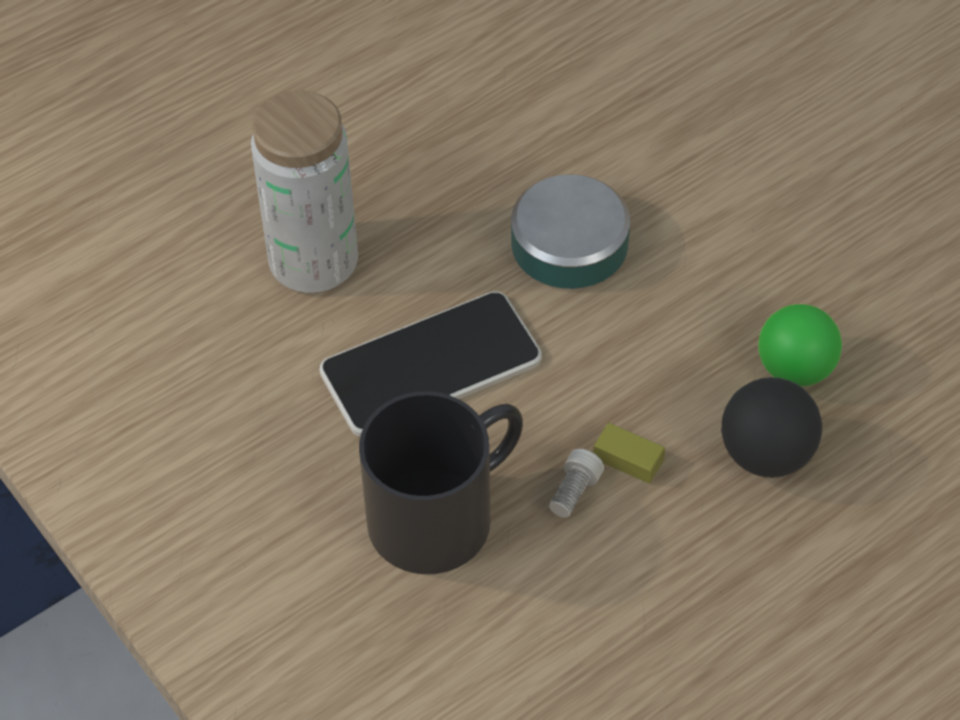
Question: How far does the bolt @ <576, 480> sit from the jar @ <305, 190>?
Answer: 0.27 m.

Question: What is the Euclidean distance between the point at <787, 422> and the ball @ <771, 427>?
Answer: 0.01 m.

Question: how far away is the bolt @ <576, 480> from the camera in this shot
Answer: 1.45 m.

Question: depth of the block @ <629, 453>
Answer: 1.46 m.

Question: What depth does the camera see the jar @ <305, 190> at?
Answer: 1.47 m.

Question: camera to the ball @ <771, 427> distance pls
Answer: 1.42 m.

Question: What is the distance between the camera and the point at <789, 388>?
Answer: 1.44 m.

